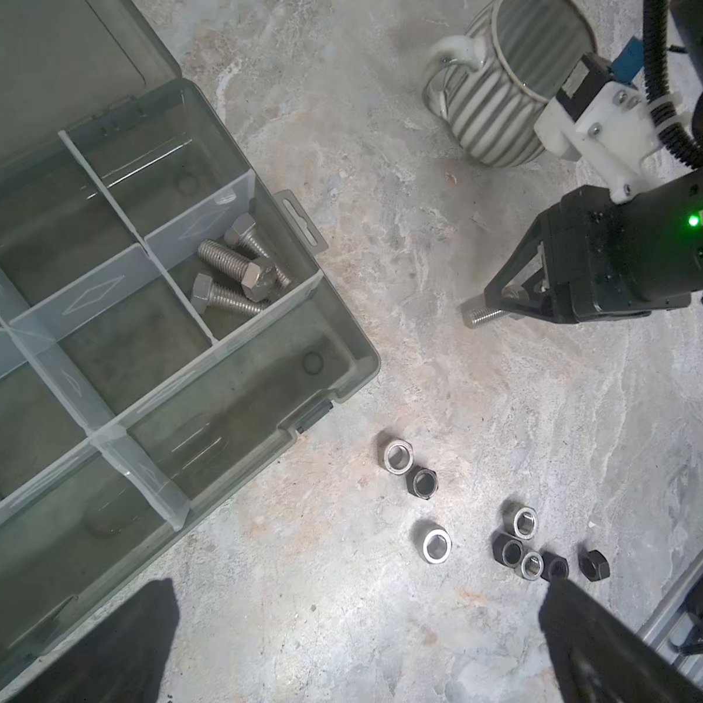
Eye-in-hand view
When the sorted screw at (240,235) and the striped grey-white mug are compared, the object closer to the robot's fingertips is the sorted screw.
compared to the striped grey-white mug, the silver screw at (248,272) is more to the left in this shot.
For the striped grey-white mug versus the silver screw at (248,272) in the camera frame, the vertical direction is up.
